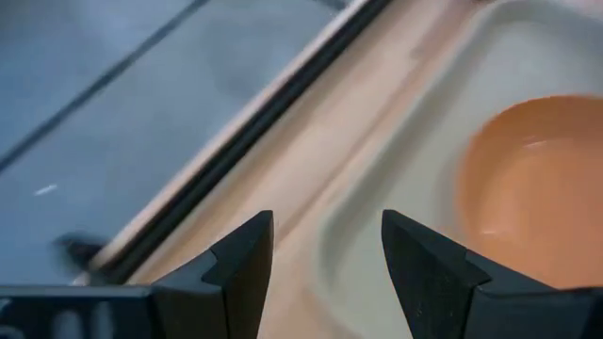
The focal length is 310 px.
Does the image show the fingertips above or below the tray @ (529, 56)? below
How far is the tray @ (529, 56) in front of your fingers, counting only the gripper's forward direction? 0.295 m
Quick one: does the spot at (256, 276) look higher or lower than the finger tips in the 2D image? lower
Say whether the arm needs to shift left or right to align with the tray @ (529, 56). right
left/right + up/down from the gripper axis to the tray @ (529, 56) 0.261 m right / 0.063 m up
